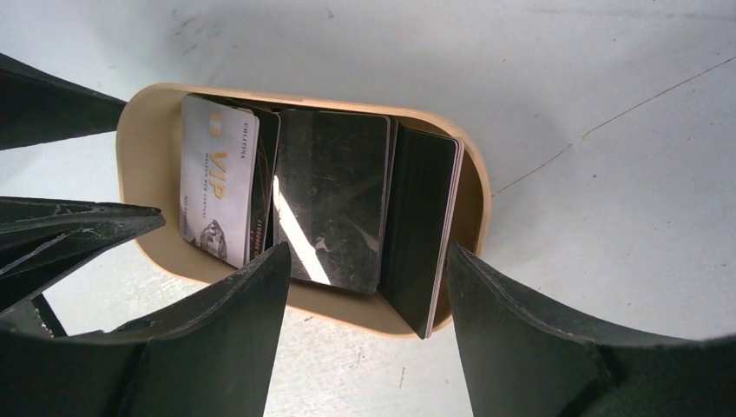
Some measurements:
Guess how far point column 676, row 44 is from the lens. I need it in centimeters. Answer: 14.9 centimeters
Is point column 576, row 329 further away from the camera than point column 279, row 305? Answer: no
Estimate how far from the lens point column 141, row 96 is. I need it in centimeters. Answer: 18.3 centimeters
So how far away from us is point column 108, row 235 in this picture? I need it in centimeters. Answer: 16.8 centimeters
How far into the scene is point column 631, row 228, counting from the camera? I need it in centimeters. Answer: 17.0 centimeters
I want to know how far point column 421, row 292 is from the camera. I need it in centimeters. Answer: 15.9 centimeters
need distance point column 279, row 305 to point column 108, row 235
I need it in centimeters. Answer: 9.7 centimeters
